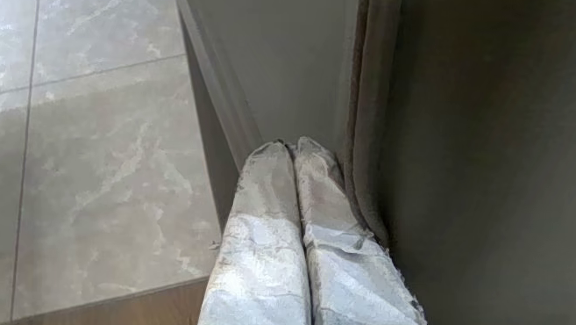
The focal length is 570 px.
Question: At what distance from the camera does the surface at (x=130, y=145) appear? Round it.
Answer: 0.99 m

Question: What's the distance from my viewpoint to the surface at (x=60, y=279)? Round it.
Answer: 0.81 m

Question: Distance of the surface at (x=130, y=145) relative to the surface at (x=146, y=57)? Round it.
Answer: 0.25 m

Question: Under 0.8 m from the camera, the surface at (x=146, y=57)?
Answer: No

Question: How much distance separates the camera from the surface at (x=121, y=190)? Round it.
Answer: 0.92 m

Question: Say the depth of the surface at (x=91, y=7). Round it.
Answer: 1.29 m

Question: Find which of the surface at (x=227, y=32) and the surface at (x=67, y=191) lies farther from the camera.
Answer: The surface at (x=67, y=191)

